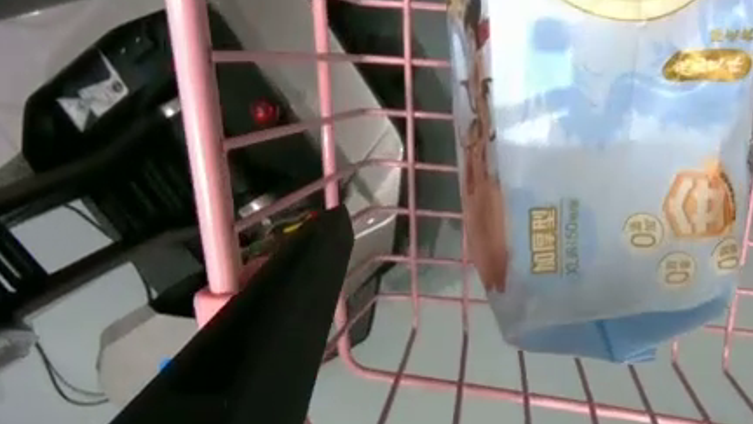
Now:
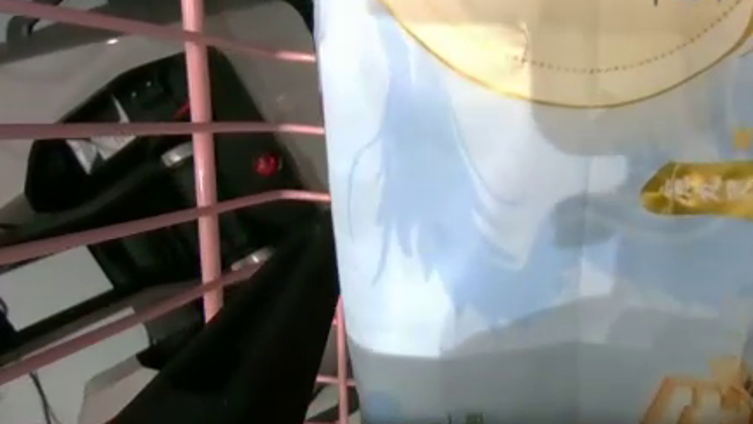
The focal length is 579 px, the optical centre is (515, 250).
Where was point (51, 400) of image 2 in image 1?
[53, 360]
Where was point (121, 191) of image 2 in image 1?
[117, 146]
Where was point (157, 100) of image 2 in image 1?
[147, 55]
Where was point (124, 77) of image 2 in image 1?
[113, 34]
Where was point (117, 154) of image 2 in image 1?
[110, 110]
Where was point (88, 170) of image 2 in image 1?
[81, 127]
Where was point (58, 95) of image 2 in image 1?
[43, 53]
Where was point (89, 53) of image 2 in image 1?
[74, 10]
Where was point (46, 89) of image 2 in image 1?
[31, 48]
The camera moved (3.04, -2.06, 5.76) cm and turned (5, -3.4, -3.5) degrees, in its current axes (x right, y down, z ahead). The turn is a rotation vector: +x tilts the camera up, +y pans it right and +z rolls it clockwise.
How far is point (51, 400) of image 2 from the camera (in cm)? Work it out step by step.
In image 1: (53, 360)
Lens distortion: small
With the camera's turn undone = (53, 360) rotated by (-5, 3.4, 3.5) degrees = (92, 380)
Shift in x = 92 - 51 = 41 px
Pixels from centre = 92 - 515 = -423 px
Depth = (focal length * move right - pixels from centre * move ahead) / shift = (579 * 3.04 - (-423) * 5.76) / 41 = (1760.16 - (-2436.48)) / 41 = 4196.64 / 41 = 102.4 cm
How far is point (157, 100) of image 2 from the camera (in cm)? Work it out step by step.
In image 1: (147, 55)
Lens distortion: small
With the camera's turn undone = (147, 55) rotated by (-5, 3.4, 3.5) degrees = (212, 96)
Shift in x = 212 - 157 = 55 px
Pixels from centre = 212 - 515 = -303 px
Depth = (focal length * move right - pixels from centre * move ahead) / shift = (579 * 3.04 - (-303) * 5.76) / 55 = (1760.16 - (-1745.28)) / 55 = 3505.44 / 55 = 63.7 cm
